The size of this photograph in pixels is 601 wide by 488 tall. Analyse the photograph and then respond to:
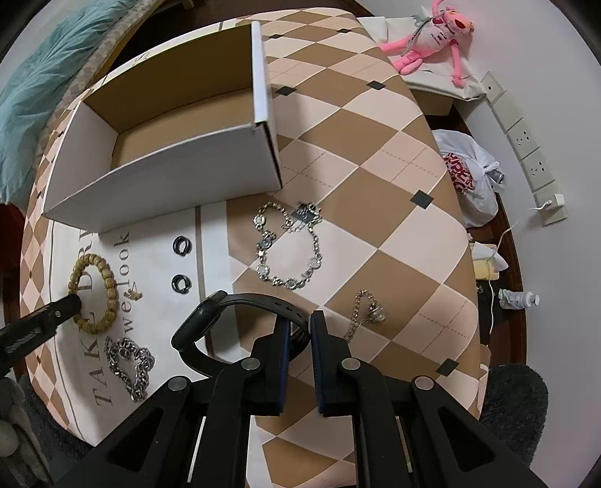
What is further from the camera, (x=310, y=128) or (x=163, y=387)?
(x=310, y=128)

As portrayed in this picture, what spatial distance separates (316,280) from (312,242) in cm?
2.4

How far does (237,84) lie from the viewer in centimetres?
17.4

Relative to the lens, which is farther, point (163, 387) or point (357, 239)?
point (357, 239)

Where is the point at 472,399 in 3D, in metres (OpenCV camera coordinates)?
(0.135, 0.119, 0.119)

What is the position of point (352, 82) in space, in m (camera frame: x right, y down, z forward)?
(0.047, -0.149, 0.180)

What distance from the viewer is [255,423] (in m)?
0.13

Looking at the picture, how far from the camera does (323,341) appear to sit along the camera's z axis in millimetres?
93

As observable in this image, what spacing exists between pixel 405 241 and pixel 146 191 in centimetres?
16.9

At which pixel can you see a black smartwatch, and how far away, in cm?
(232,322), 14.3 cm

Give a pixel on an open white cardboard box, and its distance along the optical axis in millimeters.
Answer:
(166, 175), 113 millimeters

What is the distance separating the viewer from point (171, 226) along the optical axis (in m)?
0.16

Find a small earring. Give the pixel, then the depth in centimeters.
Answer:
[132, 294], 15.0 centimeters

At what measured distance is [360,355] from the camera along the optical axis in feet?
0.44

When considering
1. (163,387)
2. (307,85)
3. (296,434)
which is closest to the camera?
(163,387)

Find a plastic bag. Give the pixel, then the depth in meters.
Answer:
[475,174], 0.426 meters

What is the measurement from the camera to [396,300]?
0.14m

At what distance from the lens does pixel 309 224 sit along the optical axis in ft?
0.50

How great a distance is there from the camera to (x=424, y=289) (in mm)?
140

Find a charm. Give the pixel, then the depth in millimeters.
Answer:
(377, 313), 139 millimeters

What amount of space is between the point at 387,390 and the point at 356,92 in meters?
0.22

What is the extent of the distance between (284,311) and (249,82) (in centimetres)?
19.1

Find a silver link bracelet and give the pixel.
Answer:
(290, 245)
